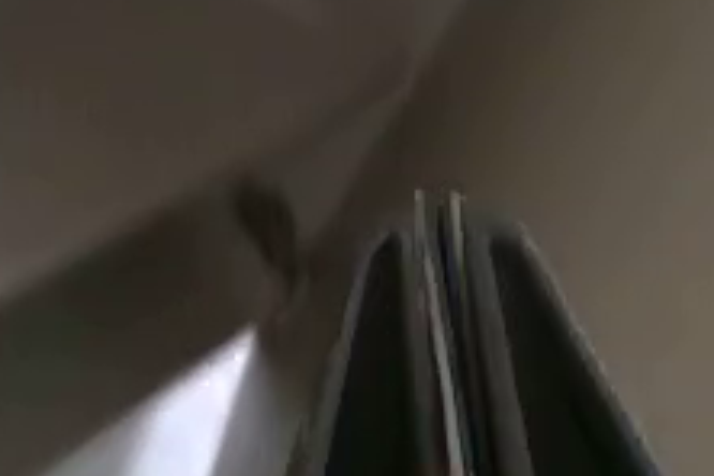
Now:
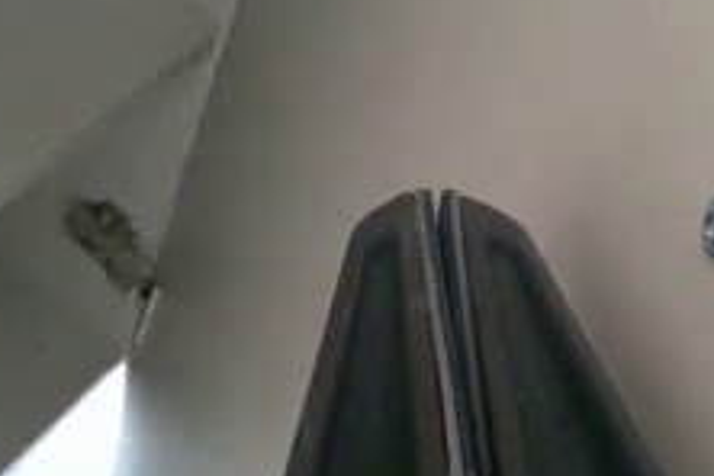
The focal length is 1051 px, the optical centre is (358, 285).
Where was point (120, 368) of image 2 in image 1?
[248, 335]
